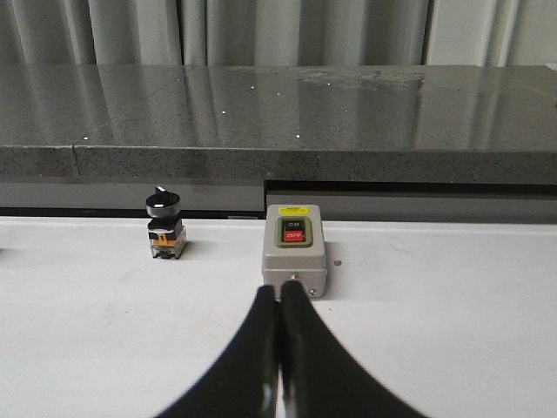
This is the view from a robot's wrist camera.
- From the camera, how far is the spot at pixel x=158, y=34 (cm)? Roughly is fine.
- 104cm
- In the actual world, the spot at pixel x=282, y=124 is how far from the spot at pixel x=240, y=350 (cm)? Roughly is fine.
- 52cm
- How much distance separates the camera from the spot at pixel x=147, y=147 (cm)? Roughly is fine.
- 50cm
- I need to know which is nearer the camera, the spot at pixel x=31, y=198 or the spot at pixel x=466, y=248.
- the spot at pixel x=466, y=248
